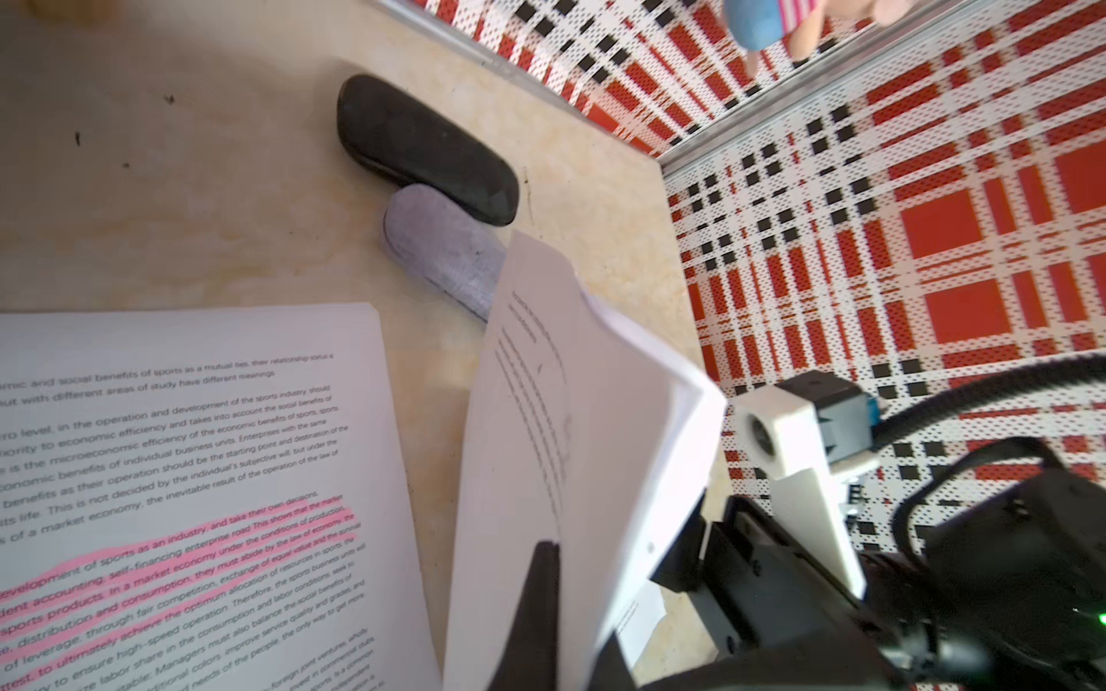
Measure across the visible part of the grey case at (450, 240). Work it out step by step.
True span ≈ 6.0 cm
Edges: (426, 279), (467, 214)
Span in the image = √((467 - 426)² + (279 - 214)²) = 77 px
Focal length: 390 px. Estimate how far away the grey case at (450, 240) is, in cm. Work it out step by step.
Distance = focal length · true span / span in the image = 390 · 6.0 / 77 = 30.4 cm
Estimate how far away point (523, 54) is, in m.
0.490
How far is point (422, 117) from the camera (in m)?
0.301
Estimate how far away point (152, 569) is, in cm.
18.1
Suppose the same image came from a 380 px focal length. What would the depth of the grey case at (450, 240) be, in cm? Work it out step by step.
Distance = focal length · true span / span in the image = 380 · 6.0 / 77 = 29.6 cm
